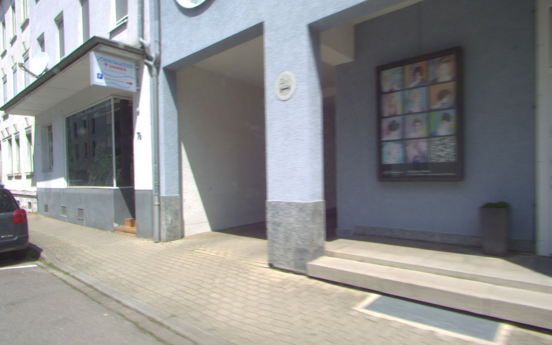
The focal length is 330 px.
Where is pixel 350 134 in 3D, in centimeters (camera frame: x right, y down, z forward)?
(138, -66, 601)

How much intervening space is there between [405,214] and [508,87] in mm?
2250

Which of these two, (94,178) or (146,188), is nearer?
(146,188)

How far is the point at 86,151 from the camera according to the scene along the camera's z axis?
1102 cm

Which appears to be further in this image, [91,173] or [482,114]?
[91,173]

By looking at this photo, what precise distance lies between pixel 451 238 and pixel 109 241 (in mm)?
6921

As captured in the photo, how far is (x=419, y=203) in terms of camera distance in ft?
17.0

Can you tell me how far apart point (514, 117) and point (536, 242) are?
1.61m

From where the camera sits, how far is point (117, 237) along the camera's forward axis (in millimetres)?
7739

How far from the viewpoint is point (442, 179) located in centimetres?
479

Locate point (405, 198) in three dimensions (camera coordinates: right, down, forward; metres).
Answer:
(2.13, 0.41, 5.33)

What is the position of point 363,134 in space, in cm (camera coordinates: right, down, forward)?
(156, -65, 583)

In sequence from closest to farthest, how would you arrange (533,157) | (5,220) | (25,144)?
(533,157)
(5,220)
(25,144)

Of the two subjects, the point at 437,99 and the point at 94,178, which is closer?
the point at 437,99

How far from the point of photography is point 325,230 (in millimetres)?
4722

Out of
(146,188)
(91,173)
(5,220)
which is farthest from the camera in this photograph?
(91,173)

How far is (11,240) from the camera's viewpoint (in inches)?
239

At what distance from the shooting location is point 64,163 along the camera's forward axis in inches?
454

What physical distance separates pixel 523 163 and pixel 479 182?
56cm

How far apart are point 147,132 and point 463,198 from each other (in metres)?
6.46

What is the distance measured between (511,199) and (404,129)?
1735mm

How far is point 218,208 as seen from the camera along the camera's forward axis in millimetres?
8586

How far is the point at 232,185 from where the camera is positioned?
9042 mm
